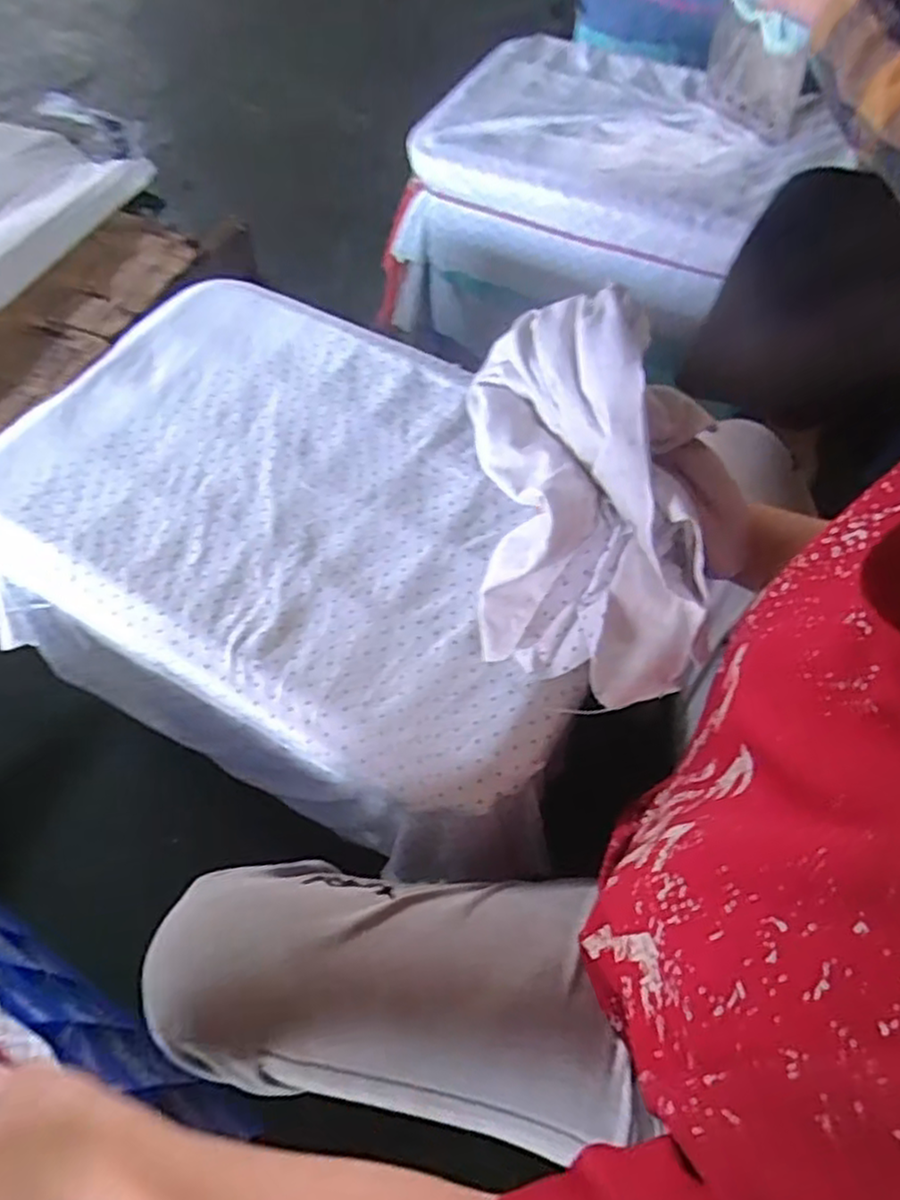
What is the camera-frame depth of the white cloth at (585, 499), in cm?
42.8
